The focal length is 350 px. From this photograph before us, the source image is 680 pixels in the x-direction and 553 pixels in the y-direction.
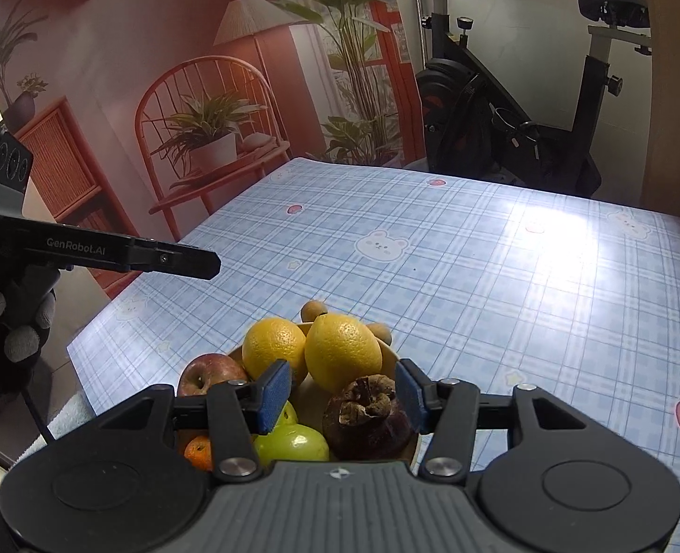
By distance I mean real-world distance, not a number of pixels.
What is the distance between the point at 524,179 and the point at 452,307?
0.94 m

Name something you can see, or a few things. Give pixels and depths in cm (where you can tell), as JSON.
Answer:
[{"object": "green fruit", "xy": [295, 441]}, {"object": "small orange", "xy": [199, 453], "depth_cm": 22.4}, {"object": "pale yellow bowl", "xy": [391, 357]}, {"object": "worktop", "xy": [506, 270], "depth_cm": 33.7}, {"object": "dark mangosteen", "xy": [366, 416], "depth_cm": 19.6}, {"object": "red apple", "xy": [208, 371], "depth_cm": 25.3}]

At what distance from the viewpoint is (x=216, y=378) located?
0.815 ft

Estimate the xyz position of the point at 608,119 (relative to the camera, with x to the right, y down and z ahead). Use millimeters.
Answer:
(906, -534, 830)

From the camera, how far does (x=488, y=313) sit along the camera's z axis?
0.30 metres

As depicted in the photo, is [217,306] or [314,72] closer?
[217,306]

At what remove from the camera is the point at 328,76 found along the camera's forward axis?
98.0 centimetres

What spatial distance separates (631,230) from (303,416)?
16.99 inches

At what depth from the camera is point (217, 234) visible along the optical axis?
0.56 m

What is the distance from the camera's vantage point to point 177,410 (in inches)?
3.19

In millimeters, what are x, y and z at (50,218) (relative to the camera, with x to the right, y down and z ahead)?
(-859, -176, 765)

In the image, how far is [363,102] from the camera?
107.0cm

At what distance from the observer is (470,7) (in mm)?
1043

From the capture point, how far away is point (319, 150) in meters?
1.09

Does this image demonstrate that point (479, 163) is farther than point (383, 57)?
Yes

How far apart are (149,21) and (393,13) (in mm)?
772

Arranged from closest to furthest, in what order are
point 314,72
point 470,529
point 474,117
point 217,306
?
point 470,529, point 217,306, point 314,72, point 474,117

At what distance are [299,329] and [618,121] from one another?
4.010ft
